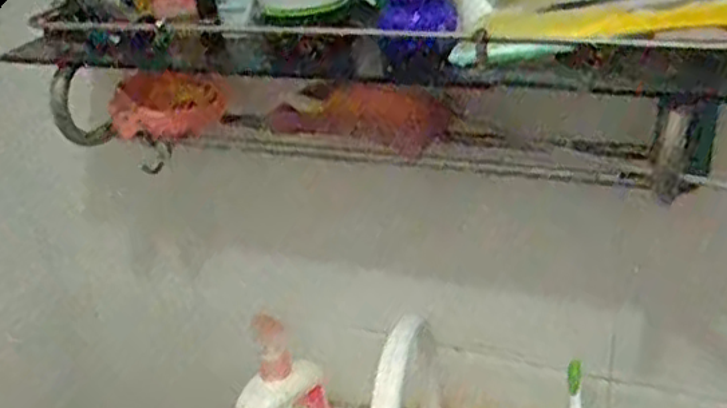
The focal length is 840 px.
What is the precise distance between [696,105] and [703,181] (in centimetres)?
7.5

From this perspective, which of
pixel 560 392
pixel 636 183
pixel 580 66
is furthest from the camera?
pixel 560 392

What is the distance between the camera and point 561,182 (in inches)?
23.83

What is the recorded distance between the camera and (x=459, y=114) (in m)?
0.602

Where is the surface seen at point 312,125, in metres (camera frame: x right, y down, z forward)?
(-0.041, -0.064, 0.689)

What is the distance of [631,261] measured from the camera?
665 mm

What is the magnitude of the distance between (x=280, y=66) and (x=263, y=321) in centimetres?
26.0

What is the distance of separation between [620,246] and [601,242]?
0.015 m

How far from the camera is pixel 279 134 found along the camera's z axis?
71.3cm

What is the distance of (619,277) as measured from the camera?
2.247ft

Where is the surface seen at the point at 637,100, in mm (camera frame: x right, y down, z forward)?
(168, -63, 516)

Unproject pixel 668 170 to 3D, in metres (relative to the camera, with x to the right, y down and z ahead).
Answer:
(0.201, -0.022, 0.554)

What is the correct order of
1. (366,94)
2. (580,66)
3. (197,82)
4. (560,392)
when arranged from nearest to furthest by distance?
1. (580,66)
2. (366,94)
3. (197,82)
4. (560,392)

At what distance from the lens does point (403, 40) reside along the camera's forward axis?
583mm

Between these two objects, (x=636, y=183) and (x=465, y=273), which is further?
(x=465, y=273)

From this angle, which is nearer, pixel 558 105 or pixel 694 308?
pixel 558 105

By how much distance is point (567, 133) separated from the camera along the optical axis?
1.869 feet

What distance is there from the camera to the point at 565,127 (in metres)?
0.566

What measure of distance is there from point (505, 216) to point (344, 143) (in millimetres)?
142

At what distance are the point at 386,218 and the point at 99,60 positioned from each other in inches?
10.87

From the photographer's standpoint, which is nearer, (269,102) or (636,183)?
(636,183)

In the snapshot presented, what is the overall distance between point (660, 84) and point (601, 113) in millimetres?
46

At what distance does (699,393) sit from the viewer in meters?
0.755
